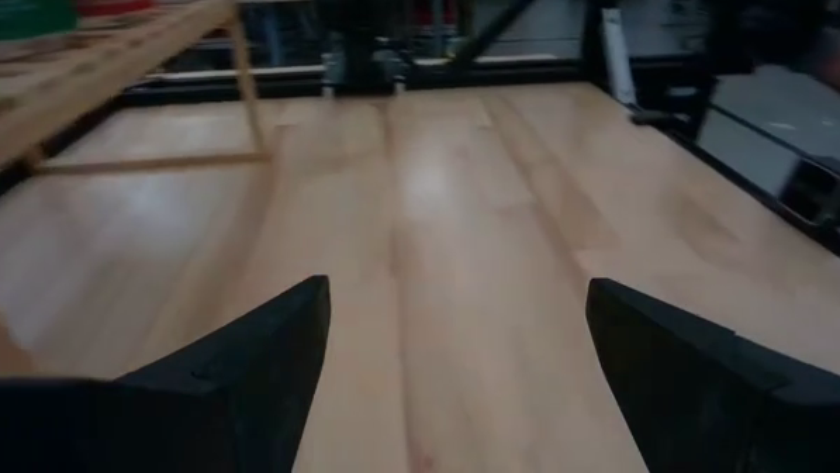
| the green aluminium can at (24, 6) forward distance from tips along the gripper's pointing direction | 12.7 cm |
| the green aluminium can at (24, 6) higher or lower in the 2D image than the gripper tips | higher |
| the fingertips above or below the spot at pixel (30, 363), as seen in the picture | above |
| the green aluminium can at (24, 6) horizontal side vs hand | left |
